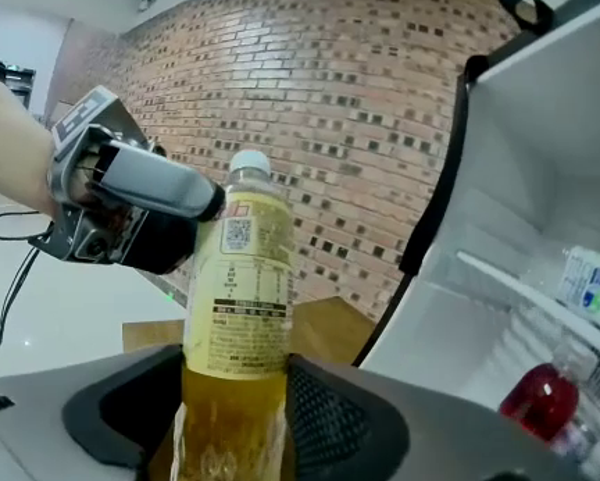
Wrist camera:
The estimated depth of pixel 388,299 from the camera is 96.9 cm.
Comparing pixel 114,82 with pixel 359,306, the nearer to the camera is pixel 359,306.
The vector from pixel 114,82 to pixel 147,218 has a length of 279.1 cm.
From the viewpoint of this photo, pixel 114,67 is 136.1 cm away.
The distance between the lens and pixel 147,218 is 12.5 cm.
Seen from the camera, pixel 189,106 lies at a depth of 115.1 cm.
